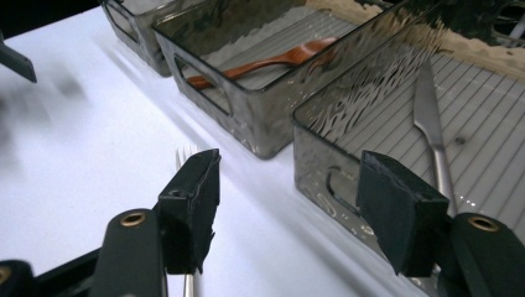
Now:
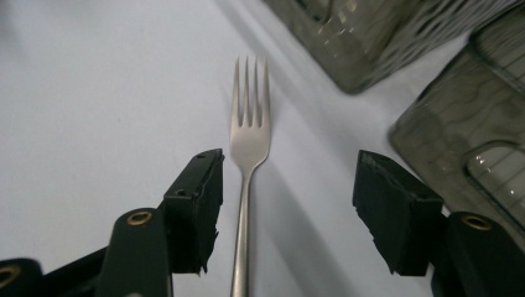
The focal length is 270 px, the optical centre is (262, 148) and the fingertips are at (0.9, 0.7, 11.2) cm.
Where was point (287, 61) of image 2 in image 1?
[219, 145]
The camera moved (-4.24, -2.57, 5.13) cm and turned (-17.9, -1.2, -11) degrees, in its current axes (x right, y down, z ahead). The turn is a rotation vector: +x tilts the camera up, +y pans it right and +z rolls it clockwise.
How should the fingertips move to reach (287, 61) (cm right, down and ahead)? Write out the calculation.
Same point in image 1: (219, 145)
Lens distortion: small
Corrected for the turn = (219, 145) rotated by (17.9, 1.2, 11) degrees = (232, 50)
Disparity in x = 232 - 287 = -55 px
Pixels from centre = 232 - 262 = -30 px
Depth = (focal length * move right - pixels from centre * move ahead) / disparity = (270 * (-4.24) - (-30) * 5.13) / (-55) = (-1144.8 - (-153.9)) / (-55) = -990.9 / (-55) = 18.0 cm
Right of the camera = (x - centre x) * depth / focal length = (287 - 262) * 18.0 / 270 = 1.7 cm
Down from the camera = (y - centre y) * depth / focal length = (61 - 148) * 18.0 / 270 = -5.8 cm
Offset = (right, down, depth) - fingertips = (1.7, -5.8, 18.0) - (0.9, 0.7, 11.2) = (0.8, -6.5, 6.8) cm
Between the fingers? no
